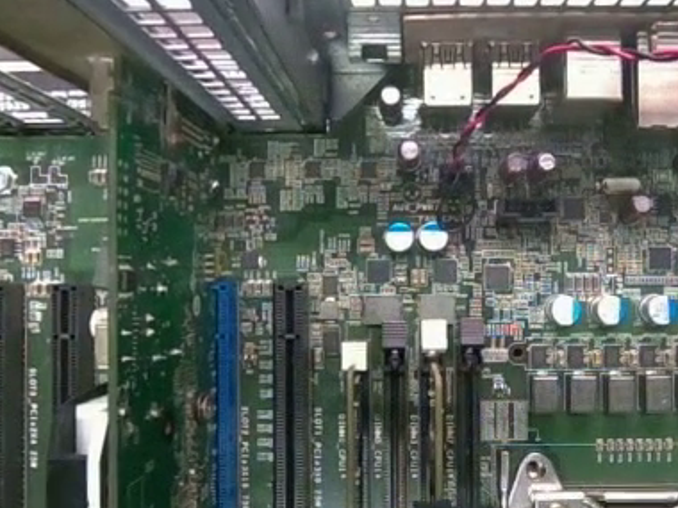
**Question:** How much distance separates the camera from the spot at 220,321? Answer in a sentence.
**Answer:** Along the camera's viewing axis, the spot at 220,321 is 7.6 inches out.

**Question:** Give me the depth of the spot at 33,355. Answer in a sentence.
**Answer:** From where the picture was taken, the spot at 33,355 is about 8.2 inches away.

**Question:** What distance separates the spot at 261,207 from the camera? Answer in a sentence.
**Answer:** The depth of the spot at 261,207 is 8.0 inches.

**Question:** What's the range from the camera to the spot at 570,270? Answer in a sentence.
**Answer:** In camera coordinates, the spot at 570,270 has a depth of 7.7 inches.

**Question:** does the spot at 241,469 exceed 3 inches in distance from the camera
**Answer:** Yes.

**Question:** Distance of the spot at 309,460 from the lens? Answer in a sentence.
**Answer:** The distance from the camera to the spot at 309,460 is 7.8 inches.

